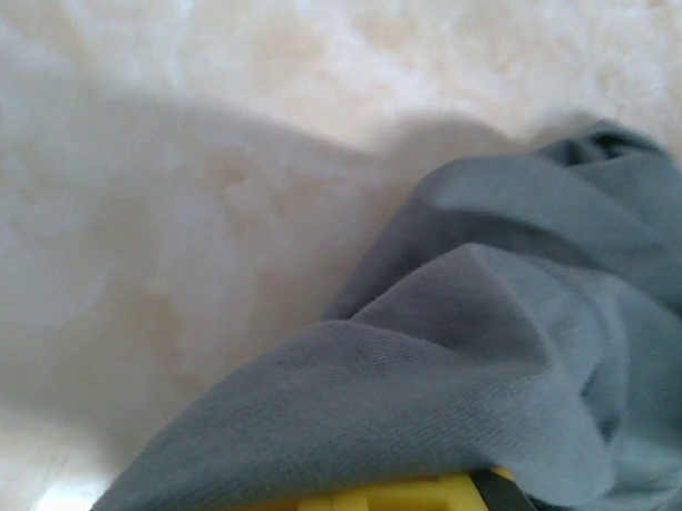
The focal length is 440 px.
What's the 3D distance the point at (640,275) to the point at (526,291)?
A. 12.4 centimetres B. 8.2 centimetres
B
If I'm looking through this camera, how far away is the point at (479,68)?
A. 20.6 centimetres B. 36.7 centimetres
A
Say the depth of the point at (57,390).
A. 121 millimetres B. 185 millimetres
A
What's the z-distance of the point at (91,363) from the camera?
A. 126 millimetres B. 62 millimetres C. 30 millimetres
A
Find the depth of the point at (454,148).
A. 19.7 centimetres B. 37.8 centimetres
A
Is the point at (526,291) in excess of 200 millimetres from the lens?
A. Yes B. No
B
